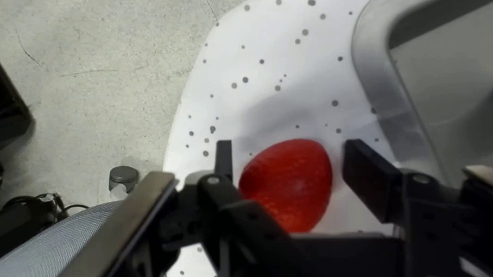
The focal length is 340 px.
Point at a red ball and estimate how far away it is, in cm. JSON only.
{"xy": [289, 176], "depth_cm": 15.4}
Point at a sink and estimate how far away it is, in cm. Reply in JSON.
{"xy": [371, 65], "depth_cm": 15.5}
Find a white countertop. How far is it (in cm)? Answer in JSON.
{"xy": [264, 93], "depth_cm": 17.6}
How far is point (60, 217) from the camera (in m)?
1.015
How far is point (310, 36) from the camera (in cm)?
16.2
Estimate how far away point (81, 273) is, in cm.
8.0
